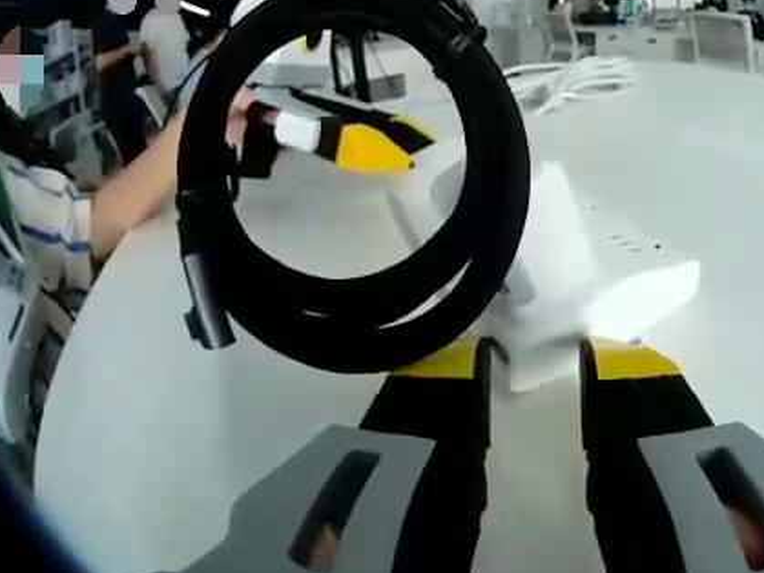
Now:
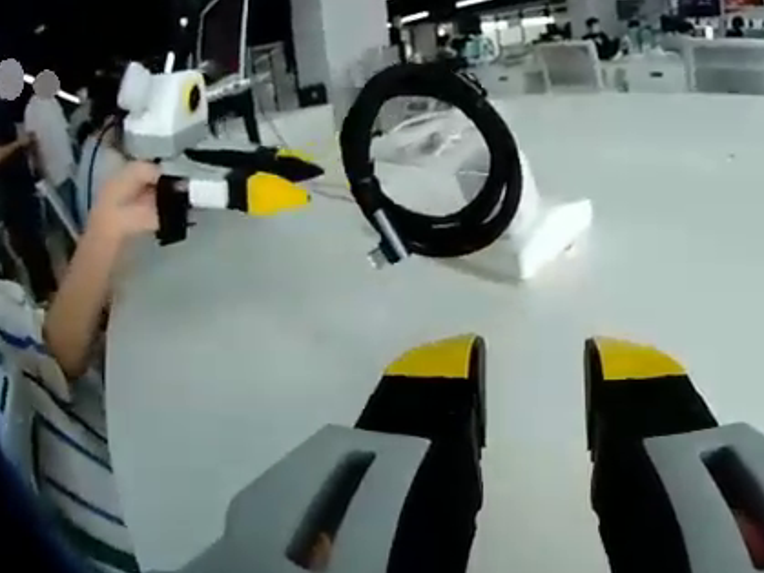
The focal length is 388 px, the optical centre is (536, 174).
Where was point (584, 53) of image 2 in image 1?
[738, 29]
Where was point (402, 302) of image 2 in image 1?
hidden
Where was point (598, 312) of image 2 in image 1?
hidden
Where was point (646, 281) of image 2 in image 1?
hidden
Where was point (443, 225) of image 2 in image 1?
moved
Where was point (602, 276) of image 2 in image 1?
hidden
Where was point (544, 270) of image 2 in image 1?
hidden
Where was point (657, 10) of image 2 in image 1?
out of view
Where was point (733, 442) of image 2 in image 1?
on the gripper
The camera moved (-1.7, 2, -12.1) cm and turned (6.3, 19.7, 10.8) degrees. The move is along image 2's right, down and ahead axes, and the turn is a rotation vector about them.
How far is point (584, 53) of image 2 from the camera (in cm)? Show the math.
Same point in image 1: (738, 29)
Lens distortion: too large to triangulate
Depth ~ 235.1 cm
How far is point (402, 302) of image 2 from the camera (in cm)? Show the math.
Same point in image 1: hidden, so can't triangulate
Depth ~ 22.6 cm
